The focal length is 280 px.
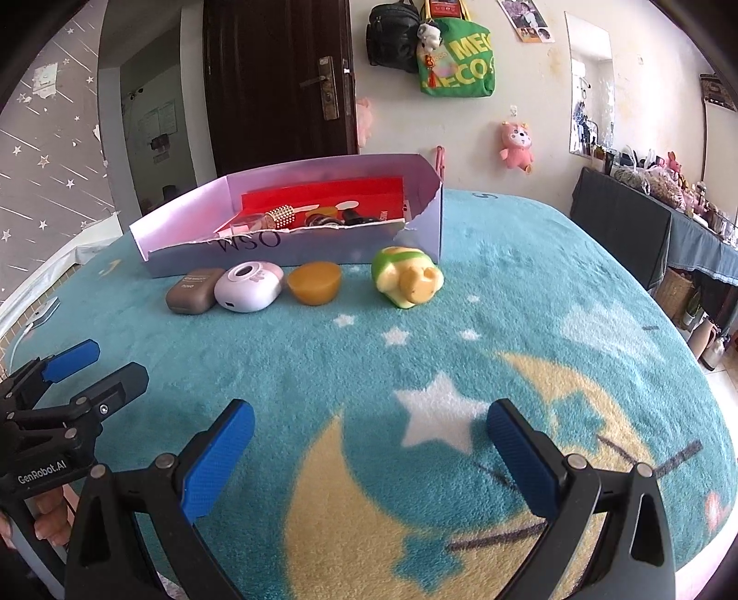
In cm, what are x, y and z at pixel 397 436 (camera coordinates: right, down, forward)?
(1.2, 4.8, 10.9)

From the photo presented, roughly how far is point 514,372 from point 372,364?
0.242ft

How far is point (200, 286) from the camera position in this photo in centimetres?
18.6

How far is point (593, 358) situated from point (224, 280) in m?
0.246

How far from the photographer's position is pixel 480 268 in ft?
0.697

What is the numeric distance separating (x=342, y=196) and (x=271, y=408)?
0.337 meters

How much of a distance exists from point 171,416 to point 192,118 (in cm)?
171.6

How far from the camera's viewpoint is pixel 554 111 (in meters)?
0.845

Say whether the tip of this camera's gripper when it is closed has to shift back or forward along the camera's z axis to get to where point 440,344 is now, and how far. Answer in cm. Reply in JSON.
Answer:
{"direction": "forward", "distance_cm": 2.1}

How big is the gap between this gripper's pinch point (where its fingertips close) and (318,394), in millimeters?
25

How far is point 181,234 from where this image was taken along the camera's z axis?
29.5cm

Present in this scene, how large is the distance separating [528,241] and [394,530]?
28.5 centimetres

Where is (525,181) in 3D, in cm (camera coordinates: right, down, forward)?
(76.0, -67.6, 110.7)

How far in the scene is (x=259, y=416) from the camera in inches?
4.71

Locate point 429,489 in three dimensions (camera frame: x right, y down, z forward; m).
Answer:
(0.022, 0.063, 0.090)

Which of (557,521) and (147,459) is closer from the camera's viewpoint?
(557,521)

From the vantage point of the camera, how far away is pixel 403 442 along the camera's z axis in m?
0.107

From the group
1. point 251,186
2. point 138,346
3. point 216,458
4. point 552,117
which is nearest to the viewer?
point 216,458

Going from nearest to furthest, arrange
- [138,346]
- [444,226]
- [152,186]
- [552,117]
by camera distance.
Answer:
[138,346], [444,226], [552,117], [152,186]

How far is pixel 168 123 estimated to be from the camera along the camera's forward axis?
2.567 metres

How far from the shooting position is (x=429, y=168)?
25.5cm

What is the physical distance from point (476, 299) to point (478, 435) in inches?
4.01

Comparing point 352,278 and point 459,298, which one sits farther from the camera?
point 352,278

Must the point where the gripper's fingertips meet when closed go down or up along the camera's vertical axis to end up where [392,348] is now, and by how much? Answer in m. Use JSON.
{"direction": "up", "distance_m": 0.021}

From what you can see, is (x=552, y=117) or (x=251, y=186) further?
(x=552, y=117)

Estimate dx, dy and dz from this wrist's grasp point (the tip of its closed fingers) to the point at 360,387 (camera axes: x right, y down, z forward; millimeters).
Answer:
(-5, -5, 3)

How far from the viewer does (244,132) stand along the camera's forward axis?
0.974 metres
